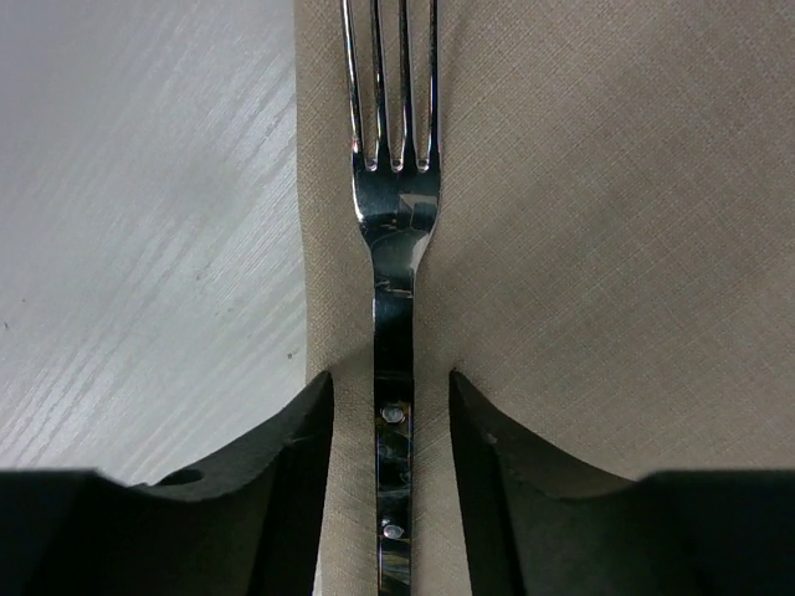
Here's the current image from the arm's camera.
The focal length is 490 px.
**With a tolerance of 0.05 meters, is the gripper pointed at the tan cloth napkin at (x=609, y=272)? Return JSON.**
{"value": false}

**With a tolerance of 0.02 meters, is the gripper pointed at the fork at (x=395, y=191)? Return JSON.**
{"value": false}

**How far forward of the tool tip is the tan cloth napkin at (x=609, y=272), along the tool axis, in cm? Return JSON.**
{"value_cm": 1.3}

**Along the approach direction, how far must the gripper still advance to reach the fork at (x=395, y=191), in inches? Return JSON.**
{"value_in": 1.1}

